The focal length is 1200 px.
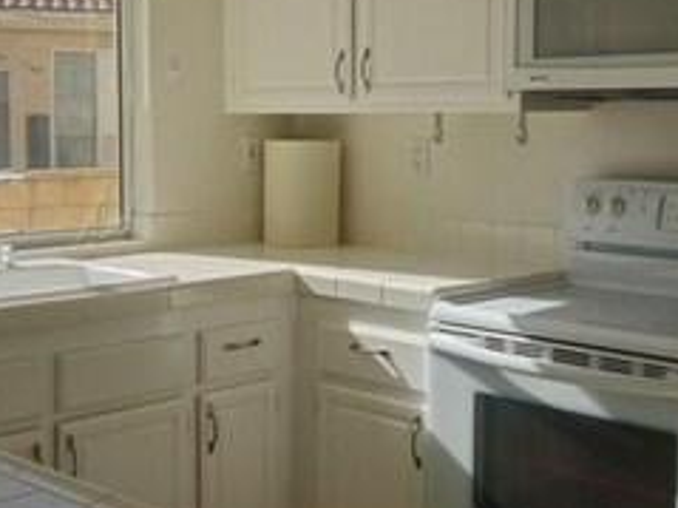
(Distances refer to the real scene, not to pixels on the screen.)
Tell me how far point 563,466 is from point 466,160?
111cm

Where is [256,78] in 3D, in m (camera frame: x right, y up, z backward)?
(-0.25, 0.52, -3.54)

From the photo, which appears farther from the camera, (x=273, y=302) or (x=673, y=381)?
(x=273, y=302)

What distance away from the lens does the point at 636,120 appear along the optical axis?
3.01 metres

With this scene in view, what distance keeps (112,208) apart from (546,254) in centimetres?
125

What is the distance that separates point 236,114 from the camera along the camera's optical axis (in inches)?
145

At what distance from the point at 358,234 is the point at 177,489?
1.08 m

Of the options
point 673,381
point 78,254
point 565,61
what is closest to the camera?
point 673,381

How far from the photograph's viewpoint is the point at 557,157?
3.18 metres

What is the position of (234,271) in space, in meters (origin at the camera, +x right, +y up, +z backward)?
(-0.27, -0.04, -3.06)

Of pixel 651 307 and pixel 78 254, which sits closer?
pixel 651 307

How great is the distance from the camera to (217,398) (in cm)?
297

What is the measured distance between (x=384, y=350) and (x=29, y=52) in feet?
4.26

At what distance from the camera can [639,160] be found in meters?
3.01

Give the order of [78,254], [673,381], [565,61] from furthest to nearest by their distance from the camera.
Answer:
[78,254]
[565,61]
[673,381]

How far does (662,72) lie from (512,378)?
72cm

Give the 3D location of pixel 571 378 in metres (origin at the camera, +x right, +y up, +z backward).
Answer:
(0.46, -0.25, -2.46)

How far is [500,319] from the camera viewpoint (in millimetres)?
2582

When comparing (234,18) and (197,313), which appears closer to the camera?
(197,313)

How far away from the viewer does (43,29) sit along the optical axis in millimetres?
3294

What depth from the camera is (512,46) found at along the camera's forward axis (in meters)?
2.84

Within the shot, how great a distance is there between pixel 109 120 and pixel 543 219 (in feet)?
4.19

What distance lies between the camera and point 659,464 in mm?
2394
